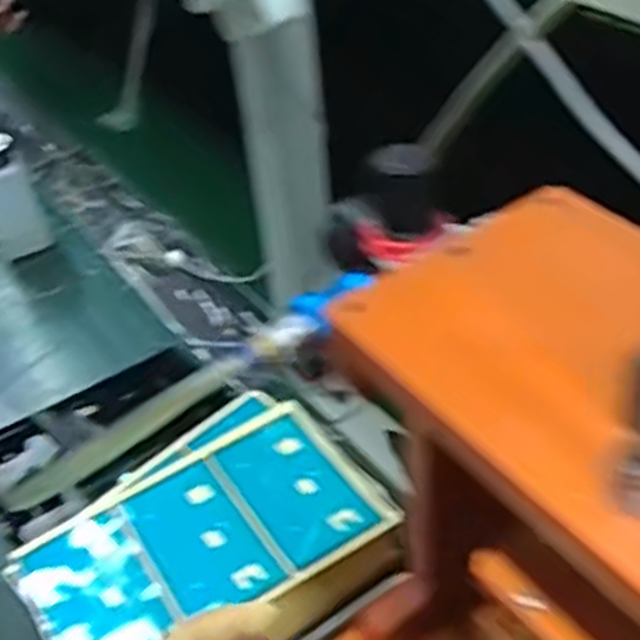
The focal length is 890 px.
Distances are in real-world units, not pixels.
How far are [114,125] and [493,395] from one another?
1.587ft

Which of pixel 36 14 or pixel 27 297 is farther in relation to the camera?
pixel 36 14

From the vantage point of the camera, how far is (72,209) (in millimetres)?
1080

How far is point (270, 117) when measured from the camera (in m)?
0.637

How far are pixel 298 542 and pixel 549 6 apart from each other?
0.378 meters

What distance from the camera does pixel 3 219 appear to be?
43.27 inches

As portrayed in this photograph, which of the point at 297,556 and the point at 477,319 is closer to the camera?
the point at 477,319

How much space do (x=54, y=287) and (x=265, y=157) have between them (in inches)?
16.29

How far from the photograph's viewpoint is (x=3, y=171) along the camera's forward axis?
0.980 metres

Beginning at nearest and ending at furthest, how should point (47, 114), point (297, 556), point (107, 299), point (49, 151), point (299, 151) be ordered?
1. point (297, 556)
2. point (299, 151)
3. point (107, 299)
4. point (49, 151)
5. point (47, 114)

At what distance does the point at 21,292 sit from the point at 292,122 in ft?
1.552

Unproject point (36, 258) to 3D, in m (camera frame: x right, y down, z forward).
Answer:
(-0.322, -0.070, 1.018)

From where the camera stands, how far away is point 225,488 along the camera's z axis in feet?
2.142

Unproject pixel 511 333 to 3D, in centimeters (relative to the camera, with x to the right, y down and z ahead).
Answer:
(7.2, 0.5, 33.4)

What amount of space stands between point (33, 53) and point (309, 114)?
2.765ft

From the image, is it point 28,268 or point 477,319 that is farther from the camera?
point 28,268

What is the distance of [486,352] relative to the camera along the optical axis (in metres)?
0.327

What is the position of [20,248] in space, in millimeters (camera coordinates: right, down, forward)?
(-344, -82, 1029)

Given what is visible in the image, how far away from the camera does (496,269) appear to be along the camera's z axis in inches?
13.52

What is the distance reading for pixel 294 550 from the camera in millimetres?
601

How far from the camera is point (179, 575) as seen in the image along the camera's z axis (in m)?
0.603

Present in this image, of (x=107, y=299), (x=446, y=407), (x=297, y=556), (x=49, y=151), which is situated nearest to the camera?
(x=446, y=407)

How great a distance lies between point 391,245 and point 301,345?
5.7 cm
